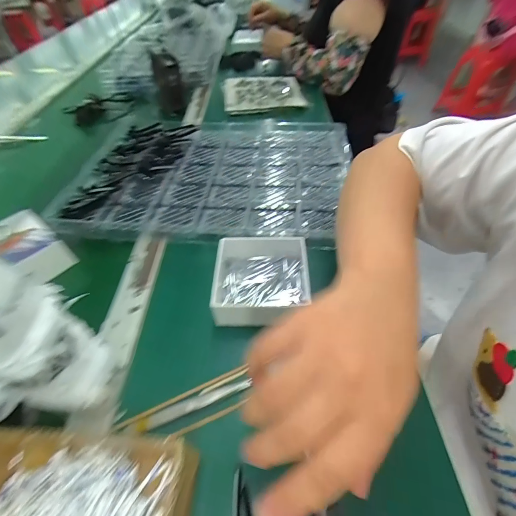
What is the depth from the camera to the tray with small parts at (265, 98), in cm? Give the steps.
Opposite edges: (223, 103), (305, 97)
Physical span parallel to the image plane ≈ 21.3 cm
Span in pixels = sqrt((305 - 223)^2 + (103 - 97)^2) = 82 px
Focal length ≈ 280 px
Depth = focal length * physical span / span in pixels = 280 * 21.3 / 82 = 72.7 cm
